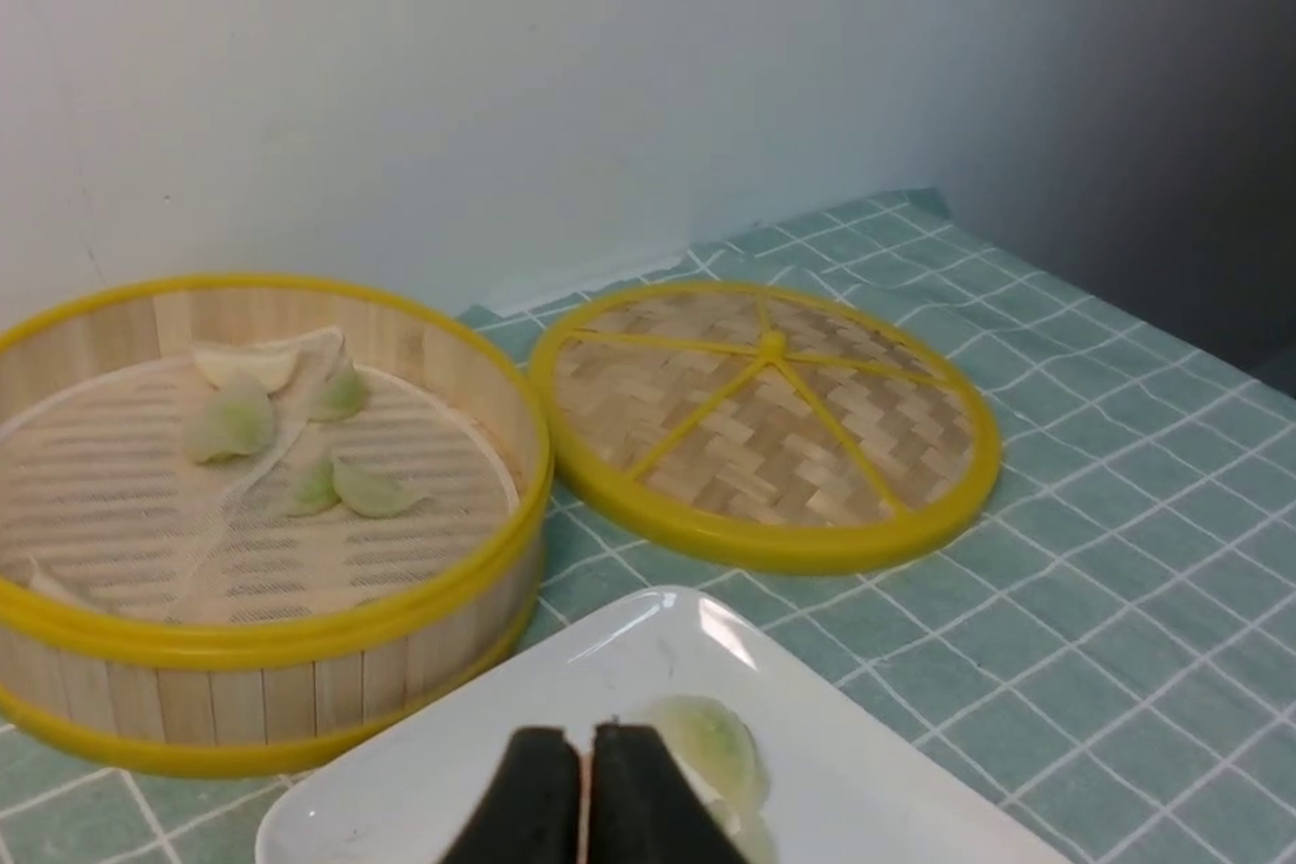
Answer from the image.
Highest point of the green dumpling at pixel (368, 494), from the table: 1.7 inches.
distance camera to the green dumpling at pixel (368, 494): 21.6 inches.
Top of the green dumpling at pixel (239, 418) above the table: 1.7 inches.
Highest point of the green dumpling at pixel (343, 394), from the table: 1.6 inches.
